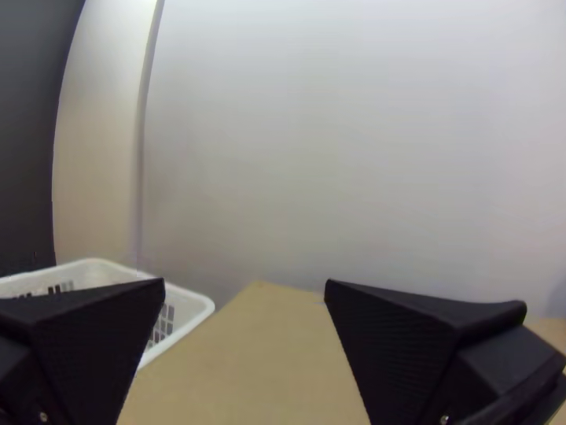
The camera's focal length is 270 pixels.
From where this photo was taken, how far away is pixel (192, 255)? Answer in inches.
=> 28.2 inches
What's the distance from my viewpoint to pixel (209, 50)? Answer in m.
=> 0.643 metres
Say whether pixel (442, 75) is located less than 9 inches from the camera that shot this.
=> no
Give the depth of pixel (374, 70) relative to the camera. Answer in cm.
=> 55.4 centimetres
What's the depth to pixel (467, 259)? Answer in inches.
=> 21.1 inches
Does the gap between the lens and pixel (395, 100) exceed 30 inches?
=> no
